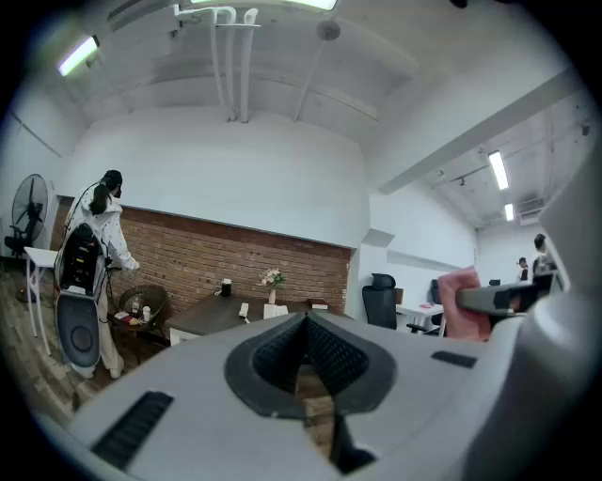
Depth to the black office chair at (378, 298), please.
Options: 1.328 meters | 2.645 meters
1.328 meters
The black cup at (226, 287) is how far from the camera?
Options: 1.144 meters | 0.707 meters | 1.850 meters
1.144 meters
